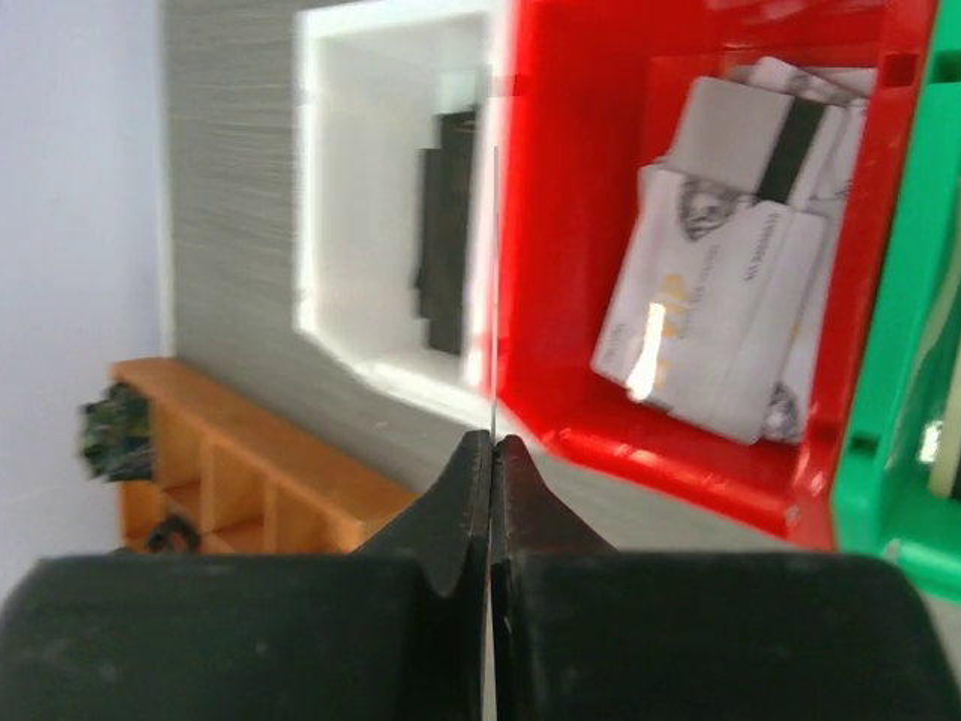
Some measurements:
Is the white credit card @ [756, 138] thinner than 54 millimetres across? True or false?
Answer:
true
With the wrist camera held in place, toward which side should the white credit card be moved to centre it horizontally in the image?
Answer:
left
